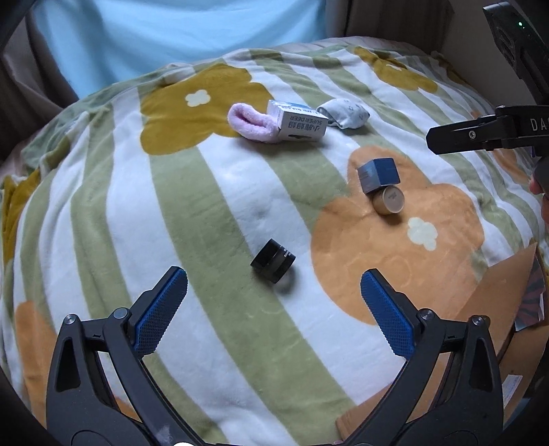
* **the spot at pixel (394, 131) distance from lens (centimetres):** 31
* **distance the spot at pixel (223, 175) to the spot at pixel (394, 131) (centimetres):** 29
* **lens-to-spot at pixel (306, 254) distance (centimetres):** 22
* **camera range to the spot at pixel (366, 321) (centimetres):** 18
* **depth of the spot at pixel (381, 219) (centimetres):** 24
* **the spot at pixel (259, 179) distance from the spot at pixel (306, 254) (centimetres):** 10
